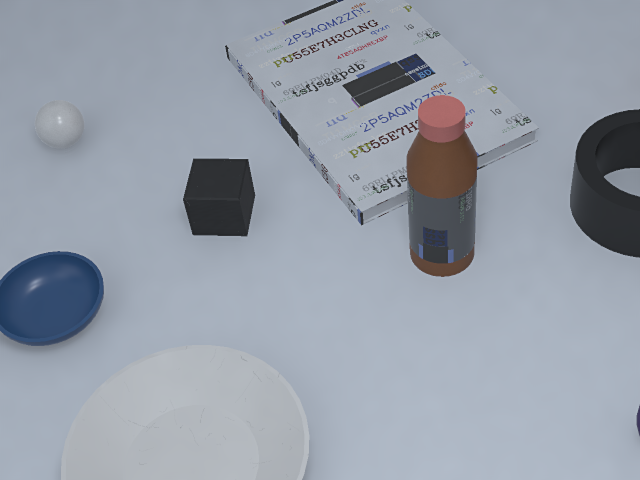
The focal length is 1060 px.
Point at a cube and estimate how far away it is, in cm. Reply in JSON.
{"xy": [219, 197], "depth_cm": 77.3}
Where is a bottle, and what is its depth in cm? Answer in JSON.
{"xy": [442, 189], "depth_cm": 69.3}
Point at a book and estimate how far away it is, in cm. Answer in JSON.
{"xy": [370, 95], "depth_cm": 87.2}
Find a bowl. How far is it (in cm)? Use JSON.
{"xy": [49, 298], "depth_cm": 77.6}
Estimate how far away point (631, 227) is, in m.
0.736
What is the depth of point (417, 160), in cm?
69.1
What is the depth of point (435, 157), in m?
0.681
